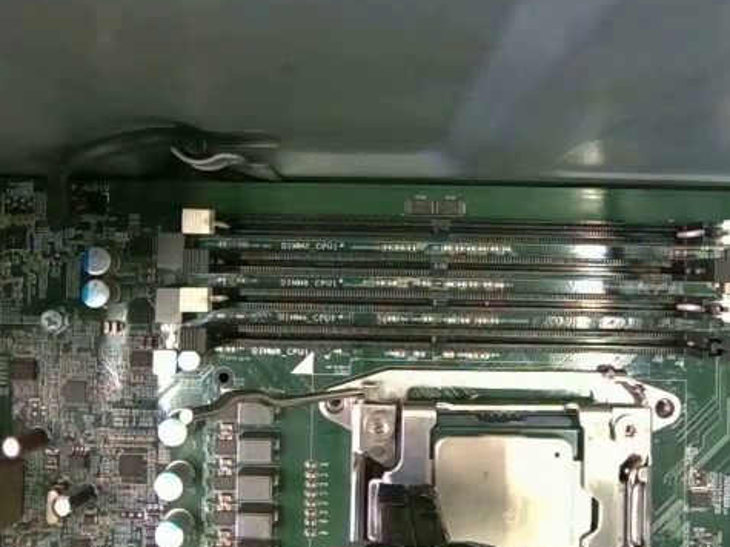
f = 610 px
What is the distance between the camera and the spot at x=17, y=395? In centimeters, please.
Approximately 17.7 cm
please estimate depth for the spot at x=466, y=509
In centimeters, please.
Approximately 16.7 cm
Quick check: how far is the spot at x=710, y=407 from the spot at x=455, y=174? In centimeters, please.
Approximately 10.0 cm
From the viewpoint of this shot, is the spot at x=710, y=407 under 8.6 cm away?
No
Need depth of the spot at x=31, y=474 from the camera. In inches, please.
Approximately 6.9 in
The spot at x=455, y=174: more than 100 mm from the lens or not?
Yes
